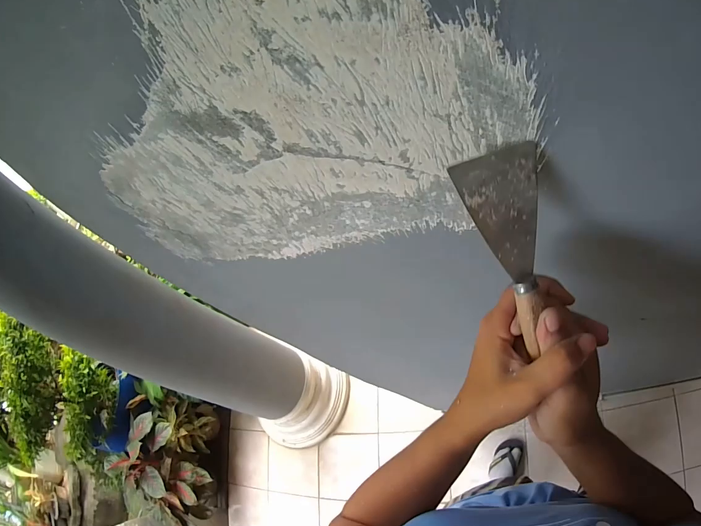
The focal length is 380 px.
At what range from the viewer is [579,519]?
220 mm

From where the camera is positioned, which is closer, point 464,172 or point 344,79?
point 344,79

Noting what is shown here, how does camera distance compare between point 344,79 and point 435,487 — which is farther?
point 435,487

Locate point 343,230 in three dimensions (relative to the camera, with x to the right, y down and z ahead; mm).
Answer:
(-6, -27, 319)

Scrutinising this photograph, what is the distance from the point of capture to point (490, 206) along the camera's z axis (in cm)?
21.9

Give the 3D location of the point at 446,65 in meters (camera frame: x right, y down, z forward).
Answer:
(0.044, -0.103, 0.173)

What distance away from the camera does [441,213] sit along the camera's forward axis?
288mm

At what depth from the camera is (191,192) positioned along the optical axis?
11.29 inches

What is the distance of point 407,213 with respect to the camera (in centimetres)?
29.1

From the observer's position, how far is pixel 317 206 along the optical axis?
29.2 cm

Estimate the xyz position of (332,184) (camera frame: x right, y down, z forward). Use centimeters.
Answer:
(-1.4, -5.6, 26.9)

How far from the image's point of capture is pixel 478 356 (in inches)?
10.24

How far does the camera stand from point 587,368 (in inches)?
8.35

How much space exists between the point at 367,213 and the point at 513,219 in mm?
116

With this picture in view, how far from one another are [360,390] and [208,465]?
3.225 feet

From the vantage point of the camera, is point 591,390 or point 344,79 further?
point 591,390

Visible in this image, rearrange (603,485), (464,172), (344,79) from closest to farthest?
(344,79)
(464,172)
(603,485)

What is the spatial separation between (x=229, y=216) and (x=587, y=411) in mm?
322

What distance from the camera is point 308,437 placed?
153.8 centimetres

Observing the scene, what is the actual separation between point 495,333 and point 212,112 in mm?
243

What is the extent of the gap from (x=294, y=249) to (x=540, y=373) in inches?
9.38

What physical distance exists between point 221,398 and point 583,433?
153.1 centimetres

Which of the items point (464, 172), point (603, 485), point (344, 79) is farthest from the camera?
point (603, 485)
